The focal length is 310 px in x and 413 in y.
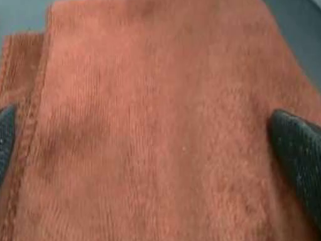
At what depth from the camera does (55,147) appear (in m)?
0.12

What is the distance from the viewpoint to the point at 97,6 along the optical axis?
18.0 cm

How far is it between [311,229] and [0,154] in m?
0.11

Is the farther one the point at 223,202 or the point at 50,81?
the point at 50,81

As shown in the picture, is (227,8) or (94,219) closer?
(94,219)

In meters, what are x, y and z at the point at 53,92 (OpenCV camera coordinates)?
(-0.050, -0.010, 0.136)

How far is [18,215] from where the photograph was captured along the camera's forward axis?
10.0cm

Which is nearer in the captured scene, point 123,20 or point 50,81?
point 50,81

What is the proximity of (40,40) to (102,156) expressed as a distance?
0.288 ft

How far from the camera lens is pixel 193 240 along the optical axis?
0.10 meters

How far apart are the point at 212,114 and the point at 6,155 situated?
8.3 cm

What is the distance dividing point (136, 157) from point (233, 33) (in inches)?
3.11

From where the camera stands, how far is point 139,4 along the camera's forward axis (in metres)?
0.18

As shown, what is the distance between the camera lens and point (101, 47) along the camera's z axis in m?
0.16

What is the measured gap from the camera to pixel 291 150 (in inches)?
4.52

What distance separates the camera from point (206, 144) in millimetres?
122

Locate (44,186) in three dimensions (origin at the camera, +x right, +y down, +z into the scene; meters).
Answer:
(-0.042, 0.018, 0.108)
